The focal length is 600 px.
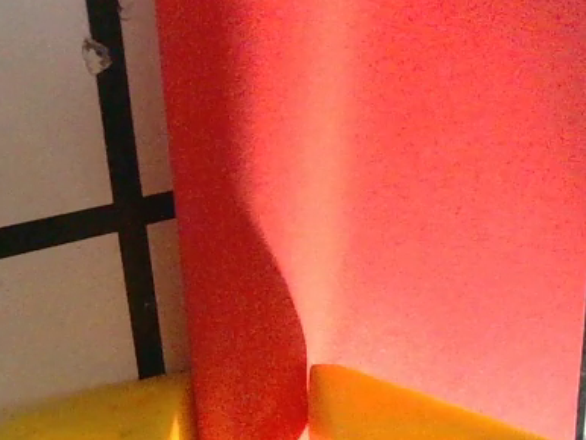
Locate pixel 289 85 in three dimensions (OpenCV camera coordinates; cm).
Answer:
(-0.1, -1.8, 8.1)

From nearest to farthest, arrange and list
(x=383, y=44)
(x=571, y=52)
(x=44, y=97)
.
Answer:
(x=44, y=97)
(x=383, y=44)
(x=571, y=52)

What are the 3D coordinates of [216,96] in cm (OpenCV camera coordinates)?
(-1.0, -1.6, 7.6)

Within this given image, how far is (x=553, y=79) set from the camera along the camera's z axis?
0.370 feet

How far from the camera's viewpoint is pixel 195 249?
8.0cm

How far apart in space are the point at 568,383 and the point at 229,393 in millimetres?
91

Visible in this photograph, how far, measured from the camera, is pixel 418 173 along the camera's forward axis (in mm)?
100

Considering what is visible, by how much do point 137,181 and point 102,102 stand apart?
1.1 centimetres

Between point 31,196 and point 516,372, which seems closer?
point 31,196

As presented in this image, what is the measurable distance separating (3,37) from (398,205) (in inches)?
2.52

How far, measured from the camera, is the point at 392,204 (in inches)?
3.90

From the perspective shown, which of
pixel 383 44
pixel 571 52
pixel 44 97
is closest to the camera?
pixel 44 97

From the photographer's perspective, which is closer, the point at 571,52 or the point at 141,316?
the point at 141,316

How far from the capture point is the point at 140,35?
0.072 metres

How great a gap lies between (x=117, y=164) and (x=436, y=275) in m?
0.061

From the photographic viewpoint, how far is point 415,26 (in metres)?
0.092

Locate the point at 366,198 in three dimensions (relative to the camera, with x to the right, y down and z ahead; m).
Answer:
(0.011, -0.004, 0.095)

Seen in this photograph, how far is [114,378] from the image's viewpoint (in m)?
0.084

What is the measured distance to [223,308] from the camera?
0.084 m

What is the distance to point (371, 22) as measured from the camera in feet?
0.285

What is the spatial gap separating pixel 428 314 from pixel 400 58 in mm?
46

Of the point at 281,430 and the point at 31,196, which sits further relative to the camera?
the point at 281,430
